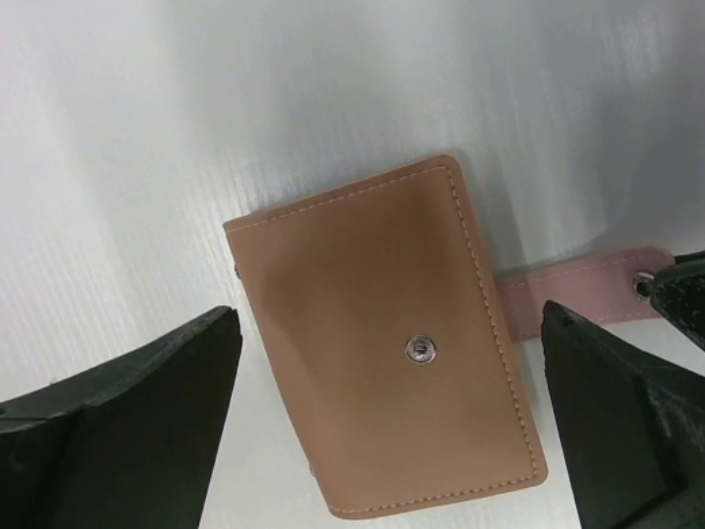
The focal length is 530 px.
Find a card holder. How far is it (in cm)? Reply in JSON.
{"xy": [369, 276], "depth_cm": 15.9}
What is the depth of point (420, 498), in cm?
17.3
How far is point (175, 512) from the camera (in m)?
0.104
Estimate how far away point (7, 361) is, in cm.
21.8
